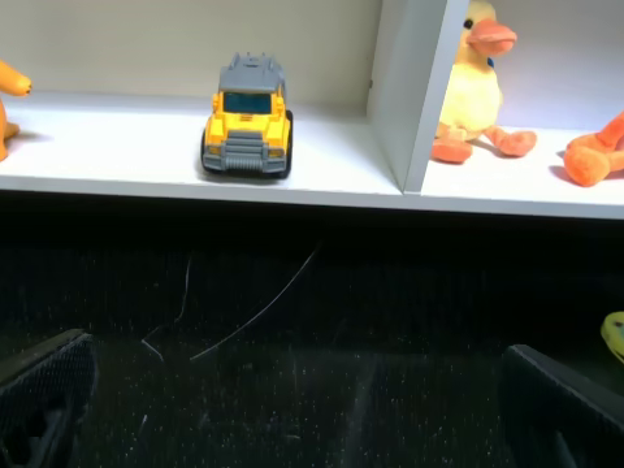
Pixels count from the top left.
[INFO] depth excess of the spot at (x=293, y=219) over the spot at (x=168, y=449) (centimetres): 21.0
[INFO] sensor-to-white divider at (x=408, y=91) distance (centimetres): 29.4
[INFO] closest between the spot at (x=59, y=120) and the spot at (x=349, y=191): spot at (x=349, y=191)
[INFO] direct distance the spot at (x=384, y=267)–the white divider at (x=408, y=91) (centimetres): 15.3
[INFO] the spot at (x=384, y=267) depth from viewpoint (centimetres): 38.1
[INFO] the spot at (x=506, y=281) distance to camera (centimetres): 37.9
